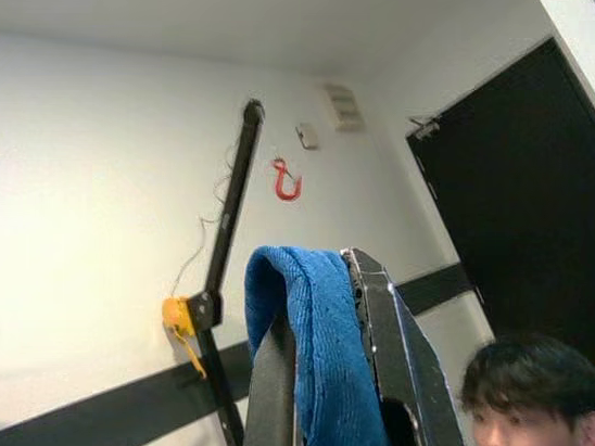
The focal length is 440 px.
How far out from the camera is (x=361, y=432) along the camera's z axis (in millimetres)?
62

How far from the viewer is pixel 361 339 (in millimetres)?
72

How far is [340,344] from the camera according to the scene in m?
0.07

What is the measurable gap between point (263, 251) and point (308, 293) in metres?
0.02

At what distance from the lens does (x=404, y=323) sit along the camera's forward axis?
8.0 cm

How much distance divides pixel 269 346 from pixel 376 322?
20 millimetres

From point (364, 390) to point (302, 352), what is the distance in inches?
0.44

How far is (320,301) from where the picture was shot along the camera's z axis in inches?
2.90

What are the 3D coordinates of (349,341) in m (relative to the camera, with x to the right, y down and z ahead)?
(0.008, 0.019, 0.071)

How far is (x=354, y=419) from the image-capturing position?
6.3cm

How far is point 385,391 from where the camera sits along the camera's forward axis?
66 millimetres

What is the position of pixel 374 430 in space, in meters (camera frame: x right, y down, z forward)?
(0.011, 0.029, 0.063)

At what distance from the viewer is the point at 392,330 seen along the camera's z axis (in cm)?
7.7

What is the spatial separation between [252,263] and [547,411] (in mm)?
734

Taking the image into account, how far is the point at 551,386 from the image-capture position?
0.67 m

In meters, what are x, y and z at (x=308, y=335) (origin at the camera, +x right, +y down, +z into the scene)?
(0.002, 0.018, 0.071)
